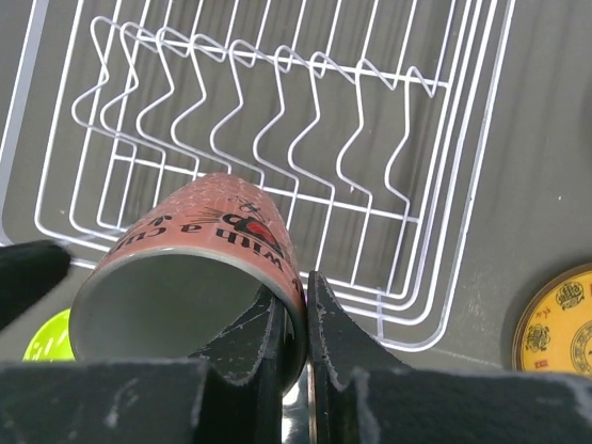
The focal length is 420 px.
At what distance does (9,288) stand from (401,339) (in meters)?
0.299

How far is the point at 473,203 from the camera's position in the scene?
1.120ft

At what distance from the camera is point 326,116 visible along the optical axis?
0.360 metres

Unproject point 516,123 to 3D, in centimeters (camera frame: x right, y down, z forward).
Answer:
(18.2, -8.1, 33.7)

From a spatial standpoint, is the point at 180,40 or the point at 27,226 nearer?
the point at 180,40

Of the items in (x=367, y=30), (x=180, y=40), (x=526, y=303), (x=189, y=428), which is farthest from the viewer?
(x=180, y=40)

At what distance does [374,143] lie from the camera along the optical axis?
0.353 metres

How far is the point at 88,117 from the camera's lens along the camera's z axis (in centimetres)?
40.1

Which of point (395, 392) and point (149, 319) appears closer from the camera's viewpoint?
point (395, 392)

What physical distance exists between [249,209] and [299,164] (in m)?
0.225

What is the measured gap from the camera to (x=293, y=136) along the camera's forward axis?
364 mm

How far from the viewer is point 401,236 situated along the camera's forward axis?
347mm

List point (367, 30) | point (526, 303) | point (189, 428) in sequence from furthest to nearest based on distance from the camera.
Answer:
point (367, 30) → point (526, 303) → point (189, 428)

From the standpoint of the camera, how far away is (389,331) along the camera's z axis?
1.149 ft

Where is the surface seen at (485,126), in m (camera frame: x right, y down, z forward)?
(0.156, -0.079, 0.337)

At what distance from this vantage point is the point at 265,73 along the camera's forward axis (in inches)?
14.50

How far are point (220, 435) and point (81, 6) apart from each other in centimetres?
47.4

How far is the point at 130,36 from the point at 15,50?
0.125 meters

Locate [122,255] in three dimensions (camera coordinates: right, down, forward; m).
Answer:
(-0.046, 0.009, 0.112)

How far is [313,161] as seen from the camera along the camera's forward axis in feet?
1.184

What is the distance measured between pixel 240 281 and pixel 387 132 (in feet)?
0.746

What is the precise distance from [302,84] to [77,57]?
22.3cm

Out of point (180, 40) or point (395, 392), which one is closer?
point (395, 392)
